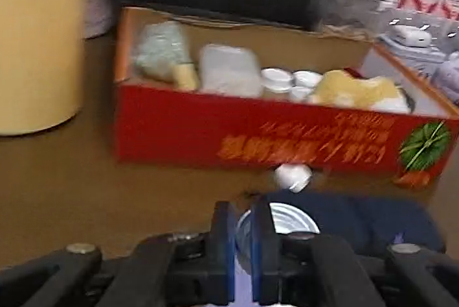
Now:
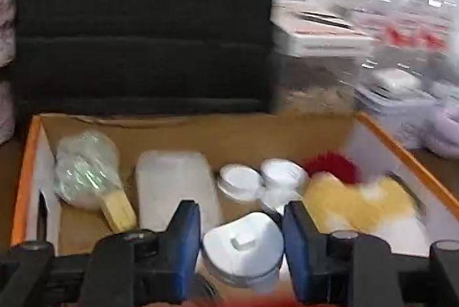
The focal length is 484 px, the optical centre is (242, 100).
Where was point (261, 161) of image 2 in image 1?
[294, 70]
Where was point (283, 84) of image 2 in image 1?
[321, 20]
